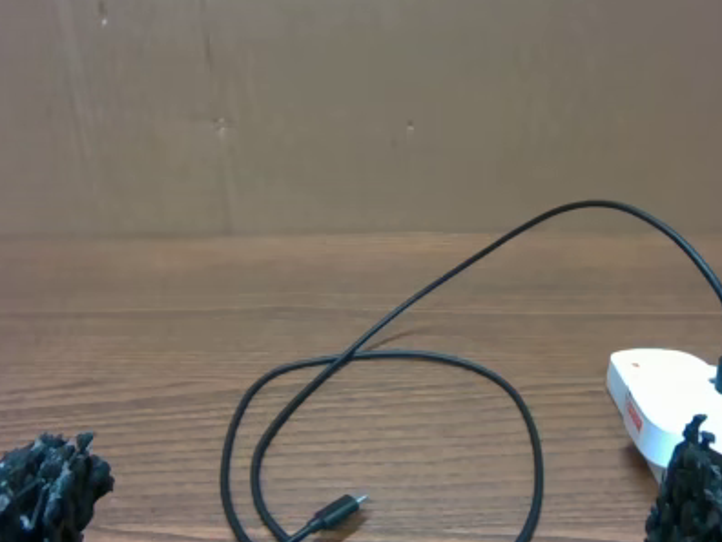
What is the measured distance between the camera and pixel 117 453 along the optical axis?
36.1 cm

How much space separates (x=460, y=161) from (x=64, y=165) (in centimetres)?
41.7

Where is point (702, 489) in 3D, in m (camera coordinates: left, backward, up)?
(-0.049, -0.083, -0.031)

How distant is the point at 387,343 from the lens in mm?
453

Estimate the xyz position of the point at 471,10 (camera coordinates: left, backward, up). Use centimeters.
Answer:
(-10.3, -53.6, 24.1)

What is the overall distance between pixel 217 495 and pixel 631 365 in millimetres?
250

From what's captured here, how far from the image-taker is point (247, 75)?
0.578 metres

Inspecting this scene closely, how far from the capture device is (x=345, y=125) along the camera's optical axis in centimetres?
59.2

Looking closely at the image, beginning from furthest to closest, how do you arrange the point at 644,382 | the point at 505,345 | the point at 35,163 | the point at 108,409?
the point at 35,163, the point at 505,345, the point at 108,409, the point at 644,382

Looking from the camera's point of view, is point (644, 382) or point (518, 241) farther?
point (518, 241)

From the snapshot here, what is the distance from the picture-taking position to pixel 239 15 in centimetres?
55.4

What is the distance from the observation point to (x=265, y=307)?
508 mm

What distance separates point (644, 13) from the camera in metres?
0.526

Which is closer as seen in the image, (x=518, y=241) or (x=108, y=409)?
(x=108, y=409)

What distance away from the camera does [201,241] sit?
63.6 centimetres

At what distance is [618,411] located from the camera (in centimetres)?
37.3

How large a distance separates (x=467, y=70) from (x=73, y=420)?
17.43 inches

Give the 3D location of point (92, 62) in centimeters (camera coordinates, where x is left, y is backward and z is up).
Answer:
(26.4, -58.2, 20.5)

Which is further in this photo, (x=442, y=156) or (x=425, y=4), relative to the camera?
(x=442, y=156)

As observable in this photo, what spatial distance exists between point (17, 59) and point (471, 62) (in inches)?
17.57

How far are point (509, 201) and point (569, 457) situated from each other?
1.081 ft

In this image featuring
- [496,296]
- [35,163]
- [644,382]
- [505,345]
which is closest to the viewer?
[644,382]

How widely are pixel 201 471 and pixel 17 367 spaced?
194 mm
